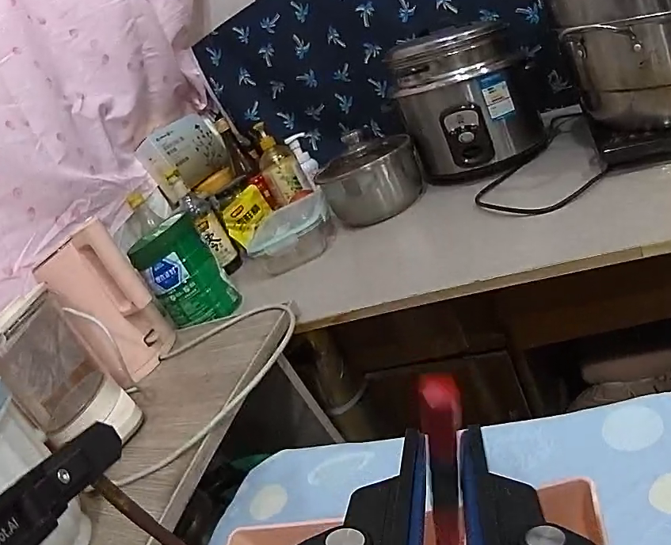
Question: What's the camera depth reading for pixel (276, 218) in cm?
Answer: 94

Question: What's the camera depth reading for pixel (170, 77) in cm?
Answer: 108

Question: What's the camera depth reading for pixel (573, 466) in cm?
Answer: 32

Question: What's the camera depth reading for pixel (184, 136) in cm?
Answer: 113

Question: What's the camera depth reading for pixel (273, 429) in cm?
Answer: 71

Question: What's the camera depth reading for pixel (631, 145) in cm?
Answer: 59

Question: What's the depth of pixel (367, 471) in this frame in cm?
Answer: 42

Question: What's the straight distance from pixel (276, 218) over to pixel (273, 429) in cm?
Answer: 41

